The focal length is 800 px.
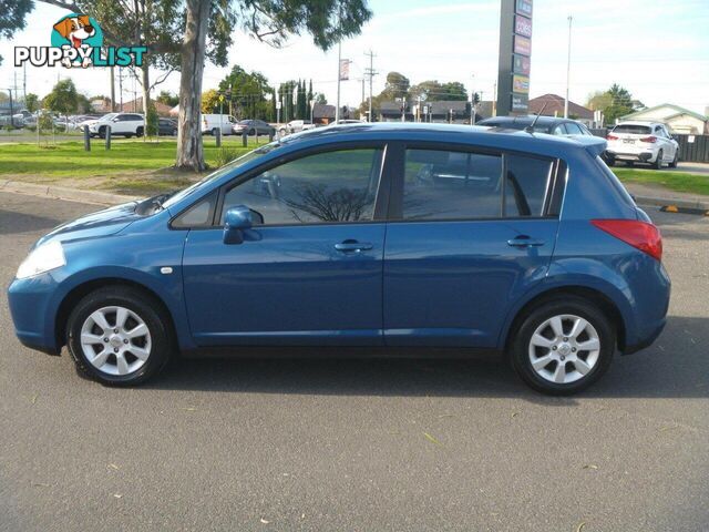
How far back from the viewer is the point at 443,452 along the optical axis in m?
4.24

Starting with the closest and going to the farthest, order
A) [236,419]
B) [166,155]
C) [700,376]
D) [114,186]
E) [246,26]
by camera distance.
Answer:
[236,419]
[700,376]
[114,186]
[246,26]
[166,155]

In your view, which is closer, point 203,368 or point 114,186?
point 203,368

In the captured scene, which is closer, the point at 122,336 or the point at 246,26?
the point at 122,336

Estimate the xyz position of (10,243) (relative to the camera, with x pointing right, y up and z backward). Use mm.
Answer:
(-4420, 292, -10336)

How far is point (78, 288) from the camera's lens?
16.5 feet

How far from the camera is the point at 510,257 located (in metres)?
4.93

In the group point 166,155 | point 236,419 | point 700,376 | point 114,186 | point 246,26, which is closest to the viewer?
point 236,419

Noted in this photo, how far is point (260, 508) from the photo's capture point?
3.61m

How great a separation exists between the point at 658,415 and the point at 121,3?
24643mm

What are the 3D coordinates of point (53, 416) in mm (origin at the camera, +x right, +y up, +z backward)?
(-1739, -868, -4652)

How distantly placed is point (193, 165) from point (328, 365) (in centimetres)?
1478

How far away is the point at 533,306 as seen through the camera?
5.05 meters

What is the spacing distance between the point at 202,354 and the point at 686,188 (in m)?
15.4

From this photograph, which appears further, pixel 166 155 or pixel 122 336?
pixel 166 155

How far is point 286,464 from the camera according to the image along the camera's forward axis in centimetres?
406

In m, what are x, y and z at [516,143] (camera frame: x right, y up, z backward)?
(1.04, 0.78, -5.15)

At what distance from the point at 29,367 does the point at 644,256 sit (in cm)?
413

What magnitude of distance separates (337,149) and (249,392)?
164 centimetres

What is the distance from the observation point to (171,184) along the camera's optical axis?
56.2 ft

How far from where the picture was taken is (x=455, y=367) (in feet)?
18.7

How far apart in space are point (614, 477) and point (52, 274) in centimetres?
347

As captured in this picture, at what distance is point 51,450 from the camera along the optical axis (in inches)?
165
